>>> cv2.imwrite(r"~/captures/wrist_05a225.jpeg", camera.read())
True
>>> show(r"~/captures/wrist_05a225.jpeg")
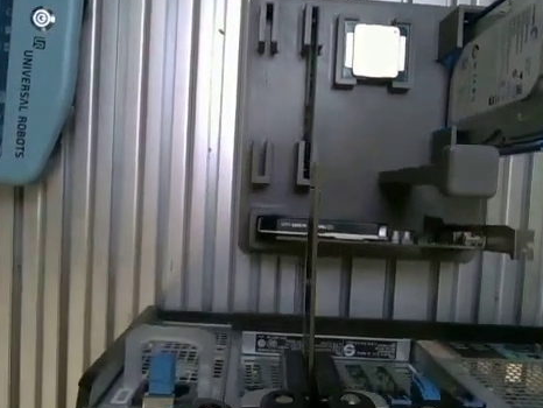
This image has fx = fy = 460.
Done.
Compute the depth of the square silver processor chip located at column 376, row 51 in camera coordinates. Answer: 37.6 cm
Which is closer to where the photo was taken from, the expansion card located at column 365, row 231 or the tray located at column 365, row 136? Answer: the expansion card
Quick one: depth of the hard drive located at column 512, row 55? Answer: 30.2 cm
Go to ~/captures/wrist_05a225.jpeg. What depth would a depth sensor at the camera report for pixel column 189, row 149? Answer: 39.0 cm
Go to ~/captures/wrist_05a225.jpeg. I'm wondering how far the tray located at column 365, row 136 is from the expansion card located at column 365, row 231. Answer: 10.5 cm
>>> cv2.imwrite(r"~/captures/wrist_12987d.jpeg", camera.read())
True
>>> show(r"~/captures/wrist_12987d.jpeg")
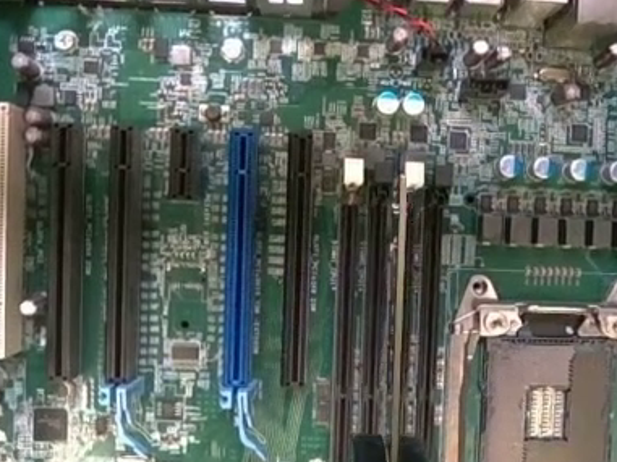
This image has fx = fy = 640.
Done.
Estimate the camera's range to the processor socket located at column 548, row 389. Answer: 23.3 cm
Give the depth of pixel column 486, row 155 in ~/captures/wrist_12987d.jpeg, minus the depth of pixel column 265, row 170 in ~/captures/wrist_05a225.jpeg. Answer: -13.6 cm
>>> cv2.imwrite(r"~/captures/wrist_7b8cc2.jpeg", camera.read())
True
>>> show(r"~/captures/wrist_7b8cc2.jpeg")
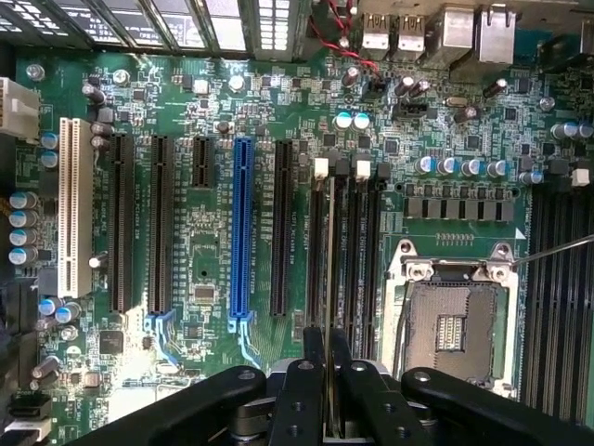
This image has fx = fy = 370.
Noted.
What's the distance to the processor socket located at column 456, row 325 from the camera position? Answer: 20.1 cm
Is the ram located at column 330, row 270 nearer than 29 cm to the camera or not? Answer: yes
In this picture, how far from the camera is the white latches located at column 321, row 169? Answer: 17.7 cm
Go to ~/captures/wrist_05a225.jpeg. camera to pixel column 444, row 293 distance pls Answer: 40.3 cm
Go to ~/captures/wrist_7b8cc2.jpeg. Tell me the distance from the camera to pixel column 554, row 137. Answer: 20.3 cm
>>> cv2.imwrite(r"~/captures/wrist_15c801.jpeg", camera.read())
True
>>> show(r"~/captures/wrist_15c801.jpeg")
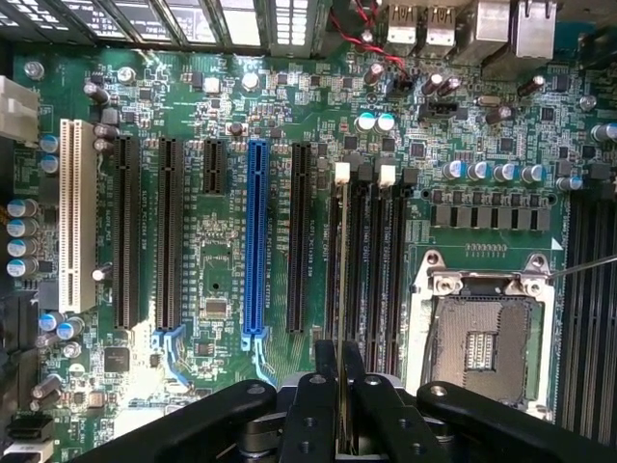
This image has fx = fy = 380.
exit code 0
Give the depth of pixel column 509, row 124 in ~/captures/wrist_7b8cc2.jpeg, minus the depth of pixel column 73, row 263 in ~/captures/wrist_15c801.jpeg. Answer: 3.3 cm
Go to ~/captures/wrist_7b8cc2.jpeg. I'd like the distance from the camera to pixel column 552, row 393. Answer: 20.7 cm
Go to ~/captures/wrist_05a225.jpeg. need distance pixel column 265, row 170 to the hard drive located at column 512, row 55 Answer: 19.0 cm
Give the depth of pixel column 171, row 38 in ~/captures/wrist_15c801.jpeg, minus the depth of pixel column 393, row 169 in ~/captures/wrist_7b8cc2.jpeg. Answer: -2.6 cm
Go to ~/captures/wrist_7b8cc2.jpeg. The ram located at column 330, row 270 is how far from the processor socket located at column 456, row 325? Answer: 7.8 cm
